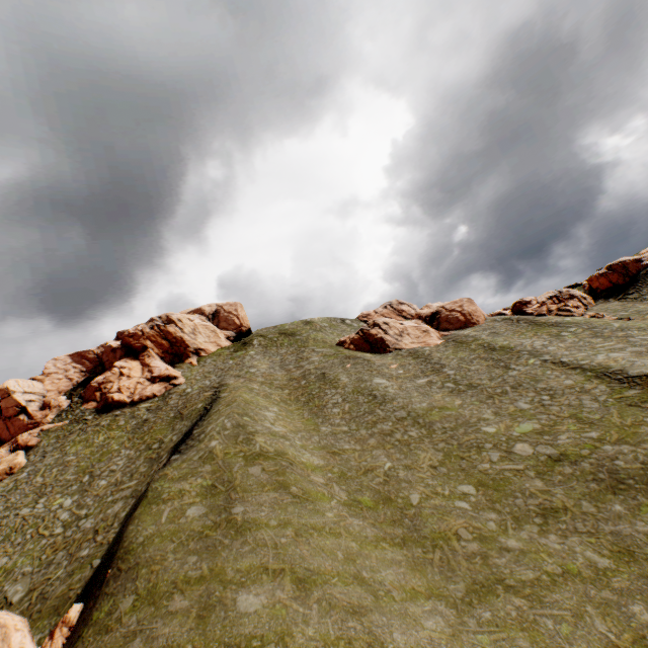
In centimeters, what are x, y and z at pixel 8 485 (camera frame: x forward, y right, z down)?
(3550, -3456, 1769)

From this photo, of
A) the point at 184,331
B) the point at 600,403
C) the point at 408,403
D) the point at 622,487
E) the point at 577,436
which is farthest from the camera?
the point at 184,331

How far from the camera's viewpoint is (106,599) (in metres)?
15.4

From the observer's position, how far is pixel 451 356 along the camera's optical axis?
142 ft

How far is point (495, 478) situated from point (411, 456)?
19.9ft

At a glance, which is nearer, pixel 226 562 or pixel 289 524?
pixel 226 562

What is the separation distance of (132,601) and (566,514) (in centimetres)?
2226

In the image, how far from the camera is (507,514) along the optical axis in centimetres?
1858

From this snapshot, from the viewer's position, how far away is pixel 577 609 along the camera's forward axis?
13.3m

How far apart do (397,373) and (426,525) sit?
24779 millimetres

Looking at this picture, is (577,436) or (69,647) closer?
(69,647)

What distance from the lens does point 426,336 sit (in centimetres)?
5297

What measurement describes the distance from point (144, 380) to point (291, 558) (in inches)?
1839

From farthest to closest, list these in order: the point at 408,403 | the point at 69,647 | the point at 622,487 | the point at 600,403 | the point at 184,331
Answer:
1. the point at 184,331
2. the point at 408,403
3. the point at 600,403
4. the point at 622,487
5. the point at 69,647

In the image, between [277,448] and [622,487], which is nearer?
[622,487]

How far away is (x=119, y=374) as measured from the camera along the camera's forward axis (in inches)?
2135

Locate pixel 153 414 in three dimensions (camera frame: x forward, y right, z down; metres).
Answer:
(45.72, -24.07, 12.79)

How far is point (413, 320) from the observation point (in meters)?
59.9

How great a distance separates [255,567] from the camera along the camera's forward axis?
1521 centimetres

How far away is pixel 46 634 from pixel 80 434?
30.7 metres

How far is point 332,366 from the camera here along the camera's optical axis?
4834 cm

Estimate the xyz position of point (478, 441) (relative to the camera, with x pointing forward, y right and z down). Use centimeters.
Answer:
(2523, 1203, 919)

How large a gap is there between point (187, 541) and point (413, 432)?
1879cm
